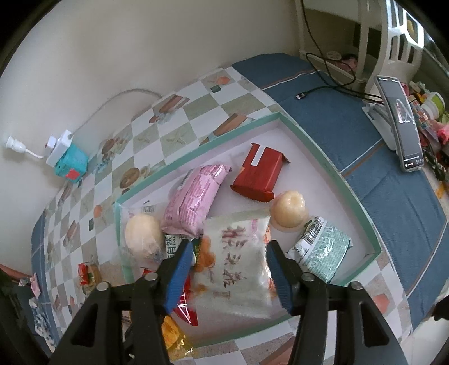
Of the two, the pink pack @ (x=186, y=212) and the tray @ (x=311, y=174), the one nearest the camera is the pink pack.
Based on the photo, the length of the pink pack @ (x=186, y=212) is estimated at 8.7 centimeters.
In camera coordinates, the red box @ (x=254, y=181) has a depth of 19.2 centimeters.
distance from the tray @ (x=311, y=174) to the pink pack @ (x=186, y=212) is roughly 16.1 centimeters
